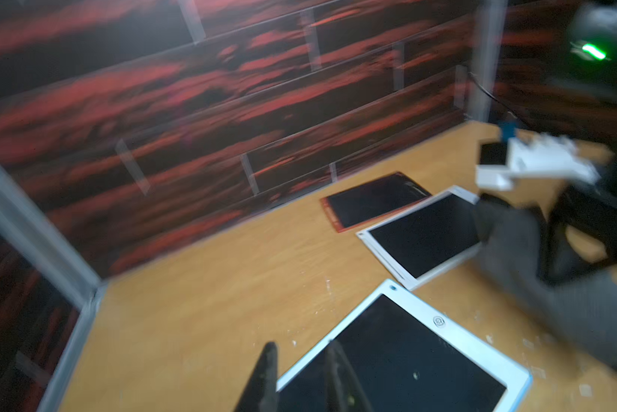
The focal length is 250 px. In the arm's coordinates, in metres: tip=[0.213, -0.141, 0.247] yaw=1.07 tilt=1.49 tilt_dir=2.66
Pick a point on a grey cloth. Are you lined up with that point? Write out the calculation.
Grey cloth: at (589, 312)
Going straight down, the gripper lands: below the picture
Offset right in the picture ≈ 0.220 m
Offset up in the picture ≈ 0.084 m
Picture right, in the arm's axes = (cos(yaw), sin(yaw)) = (cos(1.07), sin(1.07)) = (0.480, 0.877)
Picture up, in the arm's axes = (-sin(yaw), cos(yaw)) = (-0.877, 0.480)
Move = offset right × picture right + offset up × picture up = 0.220 × (0.480, 0.877) + 0.084 × (-0.877, 0.480) = (0.032, 0.233) m
Goal = tip + move = (0.213, -0.141) + (0.032, 0.233) = (0.245, 0.092) m
Distance to move = √(0.032² + 0.233²) = 0.235 m
Lined up (within 0.02 m)? 0.235 ≥ 0.02, so no
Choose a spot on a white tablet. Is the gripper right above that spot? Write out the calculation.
White tablet: at (426, 240)
Going straight down, the gripper lands: below the picture
Offset right in the picture ≈ 0.176 m
Offset up in the picture ≈ 0.291 m
Picture right, in the arm's axes = (cos(yaw), sin(yaw)) = (cos(1.07), sin(1.07)) = (0.480, 0.877)
Picture up, in the arm's axes = (-sin(yaw), cos(yaw)) = (-0.877, 0.480)
Move = offset right × picture right + offset up × picture up = 0.176 × (0.480, 0.877) + 0.291 × (-0.877, 0.480) = (-0.171, 0.294) m
Goal = tip + move = (0.213, -0.141) + (-0.171, 0.294) = (0.042, 0.153) m
Distance to move = √((-0.171)² + 0.294²) = 0.340 m
Lined up (within 0.02 m)? 0.340 ≥ 0.02, so no
